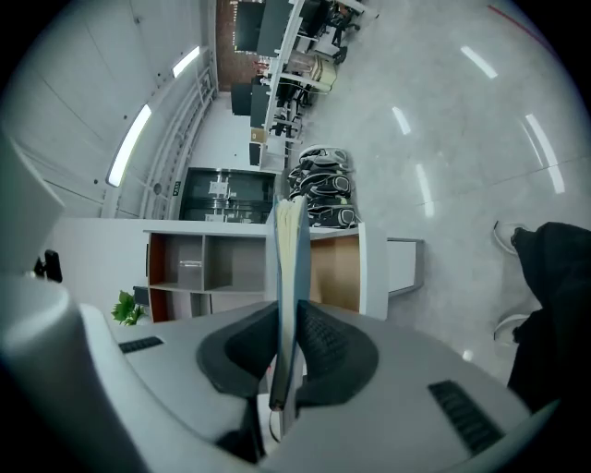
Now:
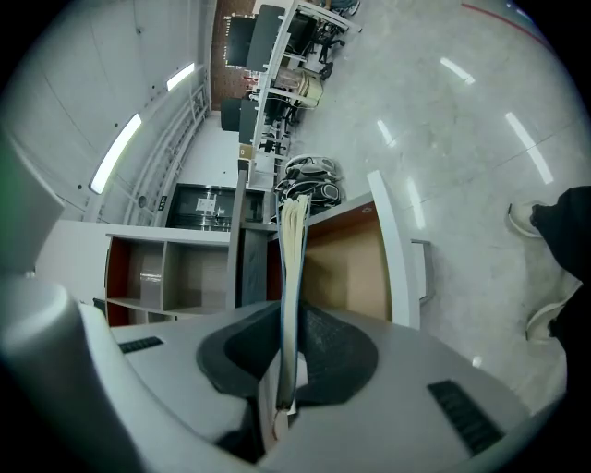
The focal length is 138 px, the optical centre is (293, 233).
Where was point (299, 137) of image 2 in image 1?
[310, 118]
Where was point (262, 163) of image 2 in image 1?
[273, 146]
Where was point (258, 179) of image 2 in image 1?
[269, 161]
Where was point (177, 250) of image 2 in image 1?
[210, 241]
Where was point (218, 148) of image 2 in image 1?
[227, 130]
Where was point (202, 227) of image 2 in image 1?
[215, 211]
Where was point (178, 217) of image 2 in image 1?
[192, 201]
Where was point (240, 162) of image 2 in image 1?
[252, 145]
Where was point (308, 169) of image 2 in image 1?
[321, 161]
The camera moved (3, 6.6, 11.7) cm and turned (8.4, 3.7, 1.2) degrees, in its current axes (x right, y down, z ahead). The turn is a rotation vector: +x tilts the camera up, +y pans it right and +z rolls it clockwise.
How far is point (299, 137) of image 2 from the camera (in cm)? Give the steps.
Same point in image 1: (310, 118)
Lens distortion: too large to triangulate
Depth ≈ 213.9 cm
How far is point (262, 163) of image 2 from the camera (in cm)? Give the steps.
Same point in image 1: (273, 146)
Lens distortion: too large to triangulate
Depth ≈ 364.2 cm
